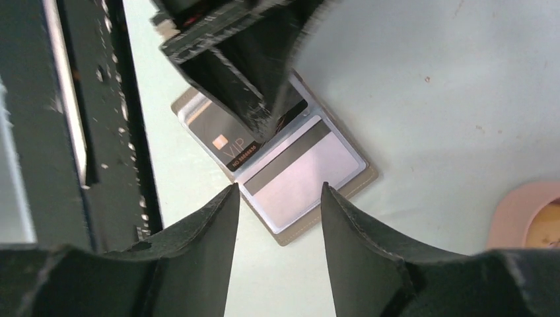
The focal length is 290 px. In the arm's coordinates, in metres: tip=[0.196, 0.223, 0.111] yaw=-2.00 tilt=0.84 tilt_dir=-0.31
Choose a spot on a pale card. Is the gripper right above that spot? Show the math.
Pale card: pixel (300, 175)
Going straight down, the gripper lands at: (294, 172)
Gap right in the picture ≈ 0.006 m
Gap up in the picture ≈ -0.002 m
Picture right, in the arm's axes = (cos(yaw), sin(yaw)) = (cos(-2.00), sin(-2.00)) = (-0.416, -0.909)
Picture up, in the arm's axes = (-sin(yaw), cos(yaw)) = (0.909, -0.416)
Move = gap right × picture right + gap up × picture up = 0.006 × (-0.416, -0.909) + (-0.002) × (0.909, -0.416) = (-0.004, -0.005) m
Target = tip + move = (0.196, 0.223) + (-0.004, -0.005) = (0.192, 0.218) m
Length of the move = √((-0.004)² + (-0.005)²) = 0.006 m
Lined up (within 0.02 m)? 0.006 < 0.02, so yes
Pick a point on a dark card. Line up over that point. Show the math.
Dark card: pixel (218, 142)
Going straight down, the gripper lands at: (294, 172)
Gap right in the picture ≈ -0.061 m
Gap up in the picture ≈ 0.026 m
Picture right, in the arm's axes = (cos(yaw), sin(yaw)) = (cos(-2.00), sin(-2.00)) = (-0.416, -0.909)
Picture up, in the arm's axes = (-sin(yaw), cos(yaw)) = (0.909, -0.416)
Move = gap right × picture right + gap up × picture up = -0.061 × (-0.416, -0.909) + 0.026 × (0.909, -0.416) = (0.049, 0.045) m
Target = tip + move = (0.196, 0.223) + (0.049, 0.045) = (0.245, 0.268) m
Length of the move = √(0.049² + 0.045²) = 0.067 m
Lined up before the move (within 0.02 m)? 0.067 ≥ 0.02, so no
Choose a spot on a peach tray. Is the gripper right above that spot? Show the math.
Peach tray: pixel (522, 214)
Going straight down, the gripper lands at: (294, 172)
Gap right in the picture ≈ 0.161 m
Gap up in the picture ≈ -0.025 m
Picture right, in the arm's axes = (cos(yaw), sin(yaw)) = (cos(-2.00), sin(-2.00)) = (-0.416, -0.909)
Picture up, in the arm's axes = (-sin(yaw), cos(yaw)) = (0.909, -0.416)
Move = gap right × picture right + gap up × picture up = 0.161 × (-0.416, -0.909) + (-0.025) × (0.909, -0.416) = (-0.090, -0.136) m
Target = tip + move = (0.196, 0.223) + (-0.090, -0.136) = (0.106, 0.087) m
Length of the move = √((-0.090)² + (-0.136)²) = 0.163 m
Lined up (within 0.02 m)? 0.163 ≥ 0.02, so no
